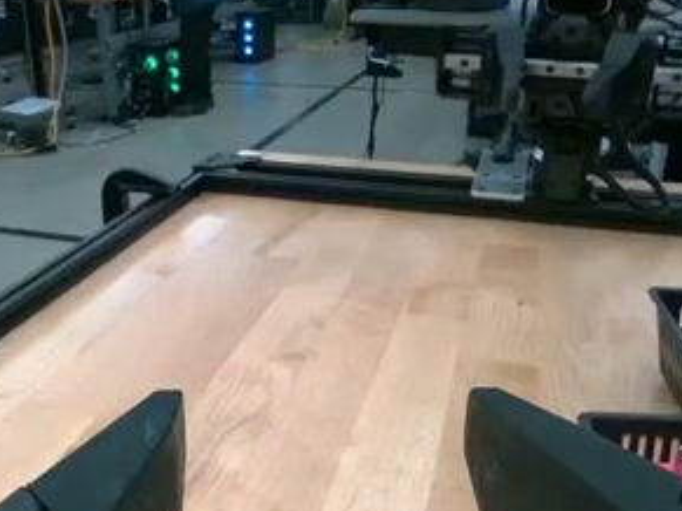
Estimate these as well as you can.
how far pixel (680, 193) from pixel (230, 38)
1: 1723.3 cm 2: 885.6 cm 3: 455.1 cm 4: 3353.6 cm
3
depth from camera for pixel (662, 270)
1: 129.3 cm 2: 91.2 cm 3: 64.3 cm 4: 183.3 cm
3
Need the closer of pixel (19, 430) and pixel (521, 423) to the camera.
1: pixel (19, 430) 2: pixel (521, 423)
2
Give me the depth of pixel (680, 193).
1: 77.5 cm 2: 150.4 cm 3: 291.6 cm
1
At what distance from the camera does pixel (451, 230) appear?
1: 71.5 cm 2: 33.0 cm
1
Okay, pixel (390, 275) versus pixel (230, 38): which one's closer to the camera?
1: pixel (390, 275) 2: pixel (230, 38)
1
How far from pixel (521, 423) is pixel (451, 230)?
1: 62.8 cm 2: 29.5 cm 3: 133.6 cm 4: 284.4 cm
1
